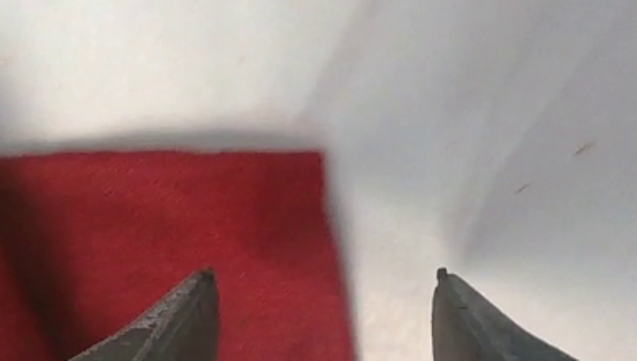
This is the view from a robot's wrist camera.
[INFO] pixel (112, 329) depth value: 17.9 centimeters.
[INFO] pixel (493, 53)/pixel (132, 215) closer to camera: Pixel (493, 53).
[INFO] depth to pixel (375, 114): 15.2 centimeters.
[INFO] depth to pixel (23, 189): 17.3 centimeters.
[INFO] pixel (307, 31) camera range: 15.1 centimeters.
